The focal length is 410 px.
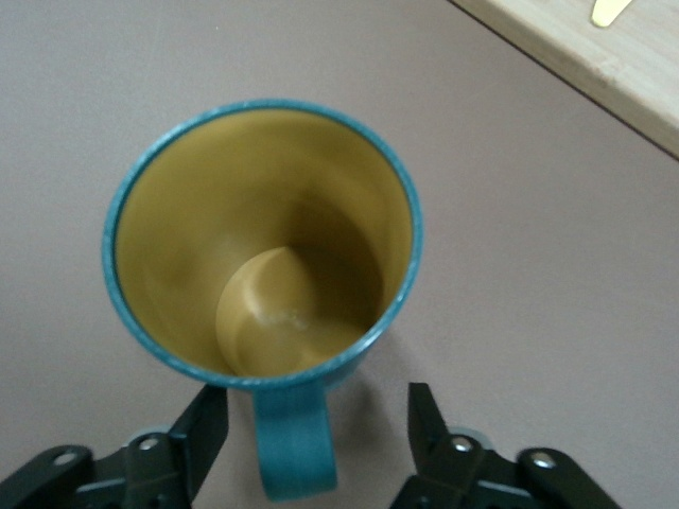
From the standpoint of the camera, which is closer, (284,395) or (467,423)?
(284,395)

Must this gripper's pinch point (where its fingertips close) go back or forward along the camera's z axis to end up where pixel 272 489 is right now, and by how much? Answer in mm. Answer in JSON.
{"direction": "back", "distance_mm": 59}

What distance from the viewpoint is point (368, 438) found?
175 mm

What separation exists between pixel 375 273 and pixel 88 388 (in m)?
0.136

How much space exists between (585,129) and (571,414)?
0.168 meters

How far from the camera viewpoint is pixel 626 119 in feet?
0.814

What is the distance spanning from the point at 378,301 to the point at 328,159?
6.8 centimetres

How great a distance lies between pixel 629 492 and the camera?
17.0 centimetres

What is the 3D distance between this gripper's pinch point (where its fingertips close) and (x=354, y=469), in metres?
0.030

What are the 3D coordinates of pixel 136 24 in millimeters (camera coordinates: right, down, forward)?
(-138, -157, 273)

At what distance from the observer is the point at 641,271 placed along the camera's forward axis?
0.211 meters

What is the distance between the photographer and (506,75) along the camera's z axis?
10.39 inches

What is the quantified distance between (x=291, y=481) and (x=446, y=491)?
4.1 centimetres

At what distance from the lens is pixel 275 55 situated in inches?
10.42

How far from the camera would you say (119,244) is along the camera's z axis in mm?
103

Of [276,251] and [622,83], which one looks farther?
[622,83]

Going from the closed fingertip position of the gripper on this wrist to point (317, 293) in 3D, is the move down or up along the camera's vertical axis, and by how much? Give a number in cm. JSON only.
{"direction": "up", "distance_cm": 4.6}

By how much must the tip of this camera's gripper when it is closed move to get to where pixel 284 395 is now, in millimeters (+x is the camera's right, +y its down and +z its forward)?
(-5, -27, -59)

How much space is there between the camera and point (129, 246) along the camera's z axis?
109mm

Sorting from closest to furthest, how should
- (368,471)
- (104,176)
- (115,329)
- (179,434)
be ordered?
(179,434) < (368,471) < (115,329) < (104,176)

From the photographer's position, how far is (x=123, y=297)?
9.6cm

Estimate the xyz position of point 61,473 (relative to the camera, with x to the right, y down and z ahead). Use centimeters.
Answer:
(-6.7, 5.1, 9.7)

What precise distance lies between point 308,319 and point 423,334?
5.5 cm

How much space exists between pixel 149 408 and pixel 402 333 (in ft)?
0.385

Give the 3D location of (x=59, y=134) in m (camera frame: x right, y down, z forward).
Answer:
(-0.163, -0.072, 0.235)

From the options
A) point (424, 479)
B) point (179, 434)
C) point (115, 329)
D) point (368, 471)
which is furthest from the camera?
point (115, 329)
